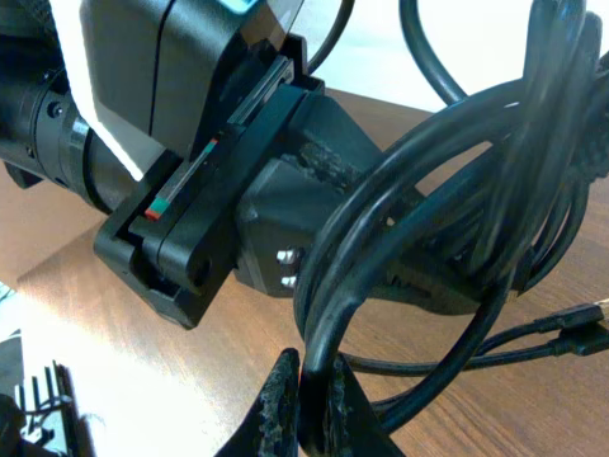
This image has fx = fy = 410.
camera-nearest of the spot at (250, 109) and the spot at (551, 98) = spot at (551, 98)
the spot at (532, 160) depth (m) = 0.10
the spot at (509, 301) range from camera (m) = 0.44
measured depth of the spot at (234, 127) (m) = 0.12
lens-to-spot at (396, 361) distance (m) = 0.44
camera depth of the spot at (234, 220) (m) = 0.12
